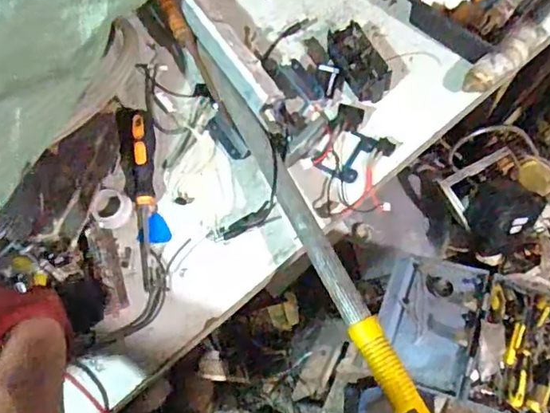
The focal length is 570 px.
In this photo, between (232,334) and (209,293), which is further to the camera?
(232,334)

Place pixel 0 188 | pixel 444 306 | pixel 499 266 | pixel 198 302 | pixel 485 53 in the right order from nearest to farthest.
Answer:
pixel 0 188, pixel 198 302, pixel 485 53, pixel 444 306, pixel 499 266

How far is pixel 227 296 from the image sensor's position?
59.6cm

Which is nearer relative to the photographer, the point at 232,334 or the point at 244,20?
the point at 244,20

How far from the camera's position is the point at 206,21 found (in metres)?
0.65

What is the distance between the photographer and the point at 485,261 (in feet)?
4.10

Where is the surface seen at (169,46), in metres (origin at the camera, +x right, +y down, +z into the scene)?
(-0.130, -0.197, 0.705)

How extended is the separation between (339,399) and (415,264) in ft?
0.83

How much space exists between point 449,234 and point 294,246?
79.2 cm

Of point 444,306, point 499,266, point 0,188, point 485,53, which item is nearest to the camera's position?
point 0,188

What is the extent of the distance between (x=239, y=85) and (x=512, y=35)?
1.064 ft

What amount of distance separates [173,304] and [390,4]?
0.46 m

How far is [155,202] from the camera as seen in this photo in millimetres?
632

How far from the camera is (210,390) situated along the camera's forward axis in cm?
119.7

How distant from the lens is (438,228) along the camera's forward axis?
1.32 meters

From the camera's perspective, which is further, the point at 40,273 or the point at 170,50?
the point at 170,50

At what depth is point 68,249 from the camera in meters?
0.60

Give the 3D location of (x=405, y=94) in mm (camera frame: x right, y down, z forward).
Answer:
(156, -134, 675)

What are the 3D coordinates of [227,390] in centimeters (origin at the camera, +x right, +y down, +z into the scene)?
(-10.1, 39.3, 120.4)

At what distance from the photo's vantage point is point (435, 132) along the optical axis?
2.139ft

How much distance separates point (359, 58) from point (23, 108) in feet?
1.21

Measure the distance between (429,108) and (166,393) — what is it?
834 mm

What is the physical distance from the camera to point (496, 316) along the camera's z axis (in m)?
0.86
